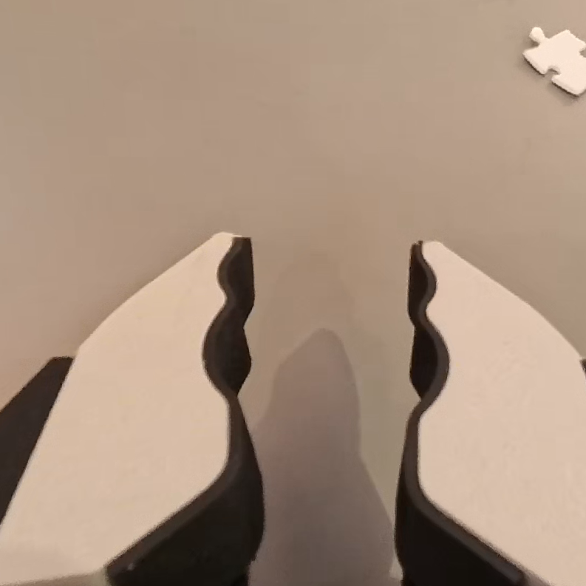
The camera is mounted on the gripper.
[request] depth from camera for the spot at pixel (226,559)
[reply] I'd estimate 0.073 meters.
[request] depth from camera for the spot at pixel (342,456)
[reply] I'd estimate 0.165 meters.
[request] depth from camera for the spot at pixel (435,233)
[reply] I'd estimate 0.198 meters.
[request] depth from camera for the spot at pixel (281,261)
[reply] I'd estimate 0.193 meters.
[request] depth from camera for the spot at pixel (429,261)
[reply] I'd estimate 0.115 meters.
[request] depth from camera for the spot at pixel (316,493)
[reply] I'd estimate 0.161 meters.
